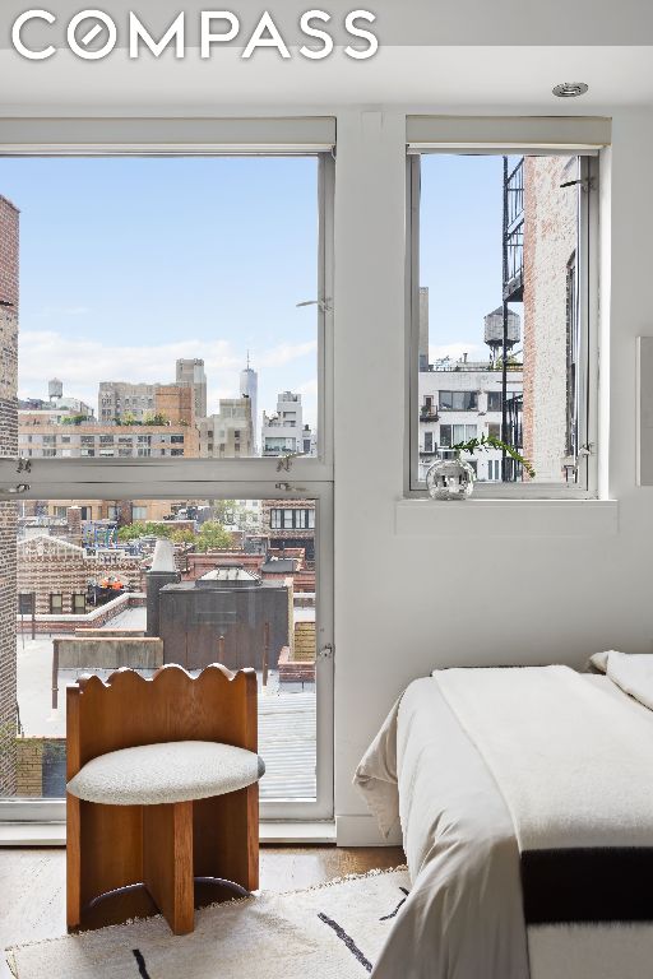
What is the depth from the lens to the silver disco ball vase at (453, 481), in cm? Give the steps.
Opposite edges: (425, 479), (475, 479)
Real span across the line of sight ≈ 16.8 cm
Span in pixels = 475 - 425 = 50 px
Focal length ≈ 870 px
Distance from the camera = focal length * real span / span in pixels = 870 * 16.8 / 50 = 292.3 cm
